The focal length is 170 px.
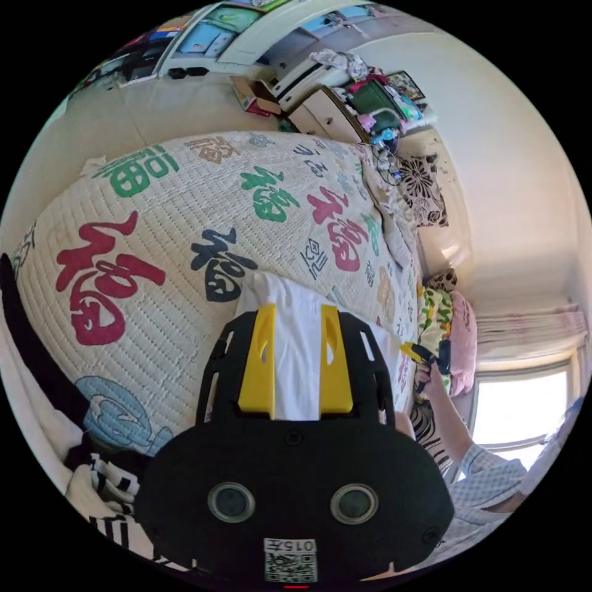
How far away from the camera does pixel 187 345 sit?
0.151m

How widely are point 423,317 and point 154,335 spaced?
141.7cm

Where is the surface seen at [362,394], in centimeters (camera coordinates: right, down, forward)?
(2.7, 3.9, 6.3)

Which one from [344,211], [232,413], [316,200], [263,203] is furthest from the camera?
[344,211]

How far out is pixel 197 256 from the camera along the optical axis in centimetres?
16.9

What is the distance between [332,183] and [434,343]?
4.097 ft

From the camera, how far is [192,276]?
164mm

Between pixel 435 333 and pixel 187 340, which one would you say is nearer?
pixel 187 340

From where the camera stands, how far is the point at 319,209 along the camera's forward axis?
34.6 centimetres

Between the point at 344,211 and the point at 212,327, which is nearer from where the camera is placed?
the point at 212,327

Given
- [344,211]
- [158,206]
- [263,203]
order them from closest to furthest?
1. [158,206]
2. [263,203]
3. [344,211]

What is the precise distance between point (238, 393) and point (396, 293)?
76.7 cm

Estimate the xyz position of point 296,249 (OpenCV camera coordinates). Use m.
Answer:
(-0.002, -0.086, 0.278)

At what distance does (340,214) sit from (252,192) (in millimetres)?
256

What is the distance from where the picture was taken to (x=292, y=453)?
1.61 inches

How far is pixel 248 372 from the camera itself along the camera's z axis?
7.3 centimetres

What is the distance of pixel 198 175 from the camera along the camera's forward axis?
17.2 centimetres

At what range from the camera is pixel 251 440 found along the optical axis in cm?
4.4

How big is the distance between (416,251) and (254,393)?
5.626ft

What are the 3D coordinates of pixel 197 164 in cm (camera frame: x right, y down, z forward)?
(-14.0, -18.9, 16.9)

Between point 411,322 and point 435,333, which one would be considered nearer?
point 411,322

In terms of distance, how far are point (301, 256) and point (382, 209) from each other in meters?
0.576

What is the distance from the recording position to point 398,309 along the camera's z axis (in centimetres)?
67.5
